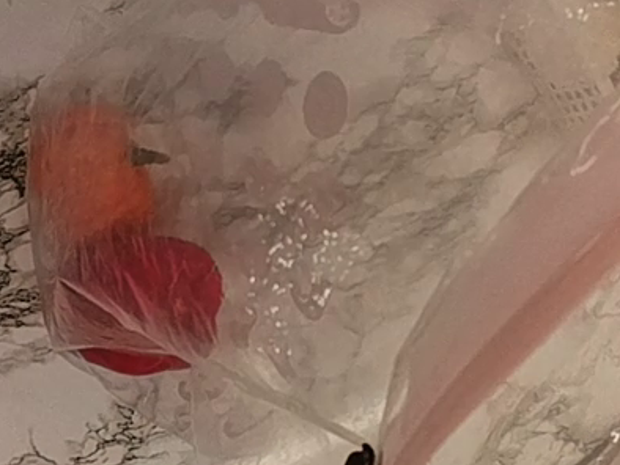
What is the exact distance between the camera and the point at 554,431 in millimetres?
392

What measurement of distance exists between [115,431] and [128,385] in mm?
32

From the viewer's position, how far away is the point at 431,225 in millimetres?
367

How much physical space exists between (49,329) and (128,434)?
8.1 centimetres

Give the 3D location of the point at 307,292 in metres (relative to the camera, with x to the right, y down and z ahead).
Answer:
(-0.002, 0.039, 0.344)

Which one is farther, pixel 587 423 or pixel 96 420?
pixel 587 423

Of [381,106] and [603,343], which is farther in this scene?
[603,343]

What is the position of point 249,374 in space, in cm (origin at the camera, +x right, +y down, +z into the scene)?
(-4.0, 9.1, 33.1)

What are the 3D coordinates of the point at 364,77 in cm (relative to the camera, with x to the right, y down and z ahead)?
(3.7, -10.8, 35.8)

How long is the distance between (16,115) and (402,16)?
27.6 cm

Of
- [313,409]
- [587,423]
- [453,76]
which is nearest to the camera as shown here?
[313,409]

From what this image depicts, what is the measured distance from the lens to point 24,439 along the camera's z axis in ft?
0.954

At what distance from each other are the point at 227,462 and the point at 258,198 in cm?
17.3

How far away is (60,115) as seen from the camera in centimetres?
29.3

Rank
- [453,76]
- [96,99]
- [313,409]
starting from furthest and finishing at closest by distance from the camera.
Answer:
[453,76] > [313,409] > [96,99]

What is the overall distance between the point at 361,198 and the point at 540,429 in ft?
0.798

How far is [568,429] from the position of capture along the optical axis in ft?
1.298

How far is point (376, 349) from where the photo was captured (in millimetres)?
352

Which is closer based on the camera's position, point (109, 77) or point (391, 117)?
point (109, 77)

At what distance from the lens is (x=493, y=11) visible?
36.4 centimetres

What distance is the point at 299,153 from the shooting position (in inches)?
13.57

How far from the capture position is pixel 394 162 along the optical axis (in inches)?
14.23

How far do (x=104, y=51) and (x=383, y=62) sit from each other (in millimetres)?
191
